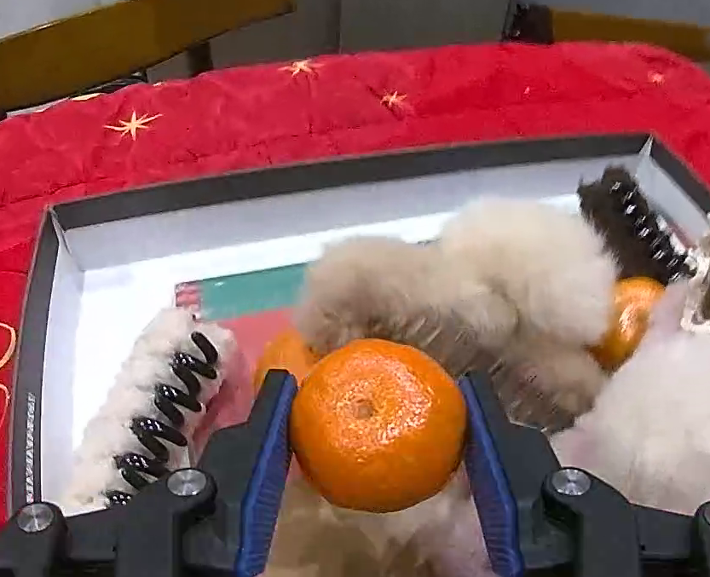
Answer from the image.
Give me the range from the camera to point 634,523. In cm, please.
About 6.6 cm

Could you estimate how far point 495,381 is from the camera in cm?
About 14.6 cm

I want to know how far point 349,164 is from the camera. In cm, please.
About 22.1 cm

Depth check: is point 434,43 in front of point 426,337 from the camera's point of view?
No

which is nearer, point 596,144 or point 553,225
Point 553,225

